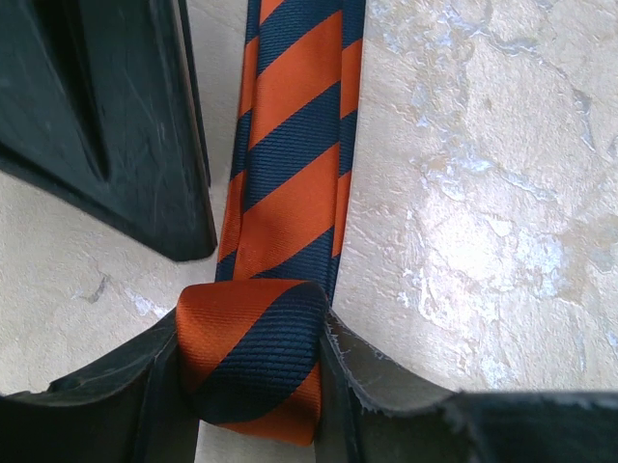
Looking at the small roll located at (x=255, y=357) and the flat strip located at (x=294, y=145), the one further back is the flat strip.
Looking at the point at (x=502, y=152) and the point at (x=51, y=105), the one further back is the point at (x=502, y=152).
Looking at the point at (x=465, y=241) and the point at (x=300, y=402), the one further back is the point at (x=465, y=241).
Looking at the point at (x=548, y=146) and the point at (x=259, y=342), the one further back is the point at (x=548, y=146).
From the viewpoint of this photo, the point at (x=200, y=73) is 0.177 m away.
